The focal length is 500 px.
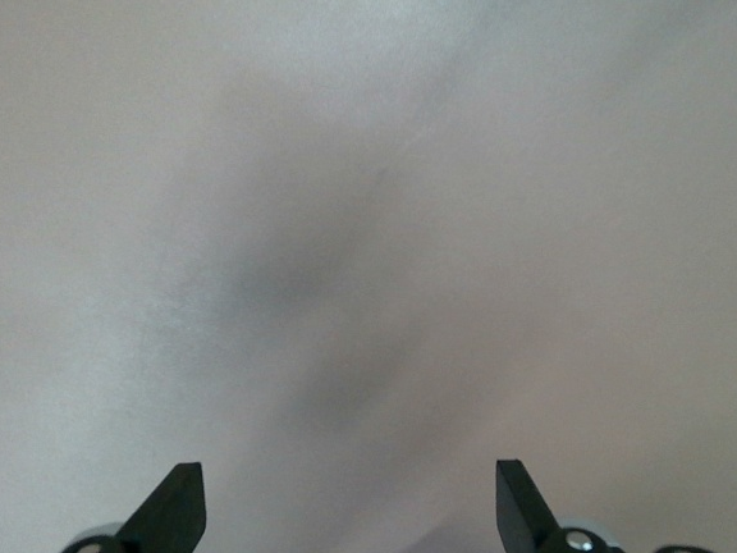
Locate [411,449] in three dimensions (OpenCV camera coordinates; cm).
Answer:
(3.4, 13.9, 39.2)

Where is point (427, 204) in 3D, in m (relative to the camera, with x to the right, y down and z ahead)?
(0.038, -0.046, 0.318)

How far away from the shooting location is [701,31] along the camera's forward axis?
0.28m

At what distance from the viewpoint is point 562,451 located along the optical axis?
1.298 ft

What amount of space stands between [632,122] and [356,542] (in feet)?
1.29

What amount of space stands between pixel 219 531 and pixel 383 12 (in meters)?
0.42

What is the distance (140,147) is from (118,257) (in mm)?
75

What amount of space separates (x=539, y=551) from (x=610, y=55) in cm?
28.3

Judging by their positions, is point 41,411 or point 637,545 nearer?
point 41,411

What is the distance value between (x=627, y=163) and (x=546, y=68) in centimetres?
8.1

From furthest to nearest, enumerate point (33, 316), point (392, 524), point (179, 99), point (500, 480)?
point (392, 524), point (33, 316), point (179, 99), point (500, 480)

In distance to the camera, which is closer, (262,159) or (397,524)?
(262,159)

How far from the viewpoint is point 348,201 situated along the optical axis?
316 millimetres

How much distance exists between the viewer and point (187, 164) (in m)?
0.31

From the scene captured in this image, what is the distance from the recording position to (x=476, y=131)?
0.30 m

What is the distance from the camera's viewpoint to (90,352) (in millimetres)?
354

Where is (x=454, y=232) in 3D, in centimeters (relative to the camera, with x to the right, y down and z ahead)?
(5.7, -2.9, 32.5)

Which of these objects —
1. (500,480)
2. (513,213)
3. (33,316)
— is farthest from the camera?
(33,316)

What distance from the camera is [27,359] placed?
354 millimetres

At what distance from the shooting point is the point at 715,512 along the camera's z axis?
0.43 meters

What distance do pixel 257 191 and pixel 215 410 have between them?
17.2 cm

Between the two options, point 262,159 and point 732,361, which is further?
point 732,361

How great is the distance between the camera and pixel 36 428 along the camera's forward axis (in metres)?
0.38
